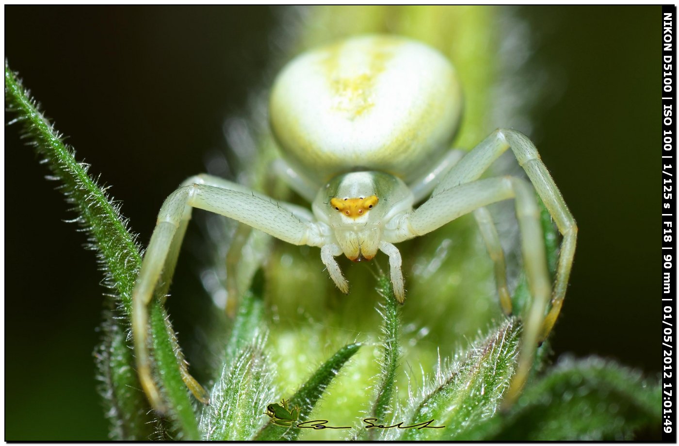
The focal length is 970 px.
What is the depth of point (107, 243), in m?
0.028
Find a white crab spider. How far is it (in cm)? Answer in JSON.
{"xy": [373, 178], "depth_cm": 3.4}
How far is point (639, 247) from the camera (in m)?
0.048
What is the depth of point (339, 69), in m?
0.035
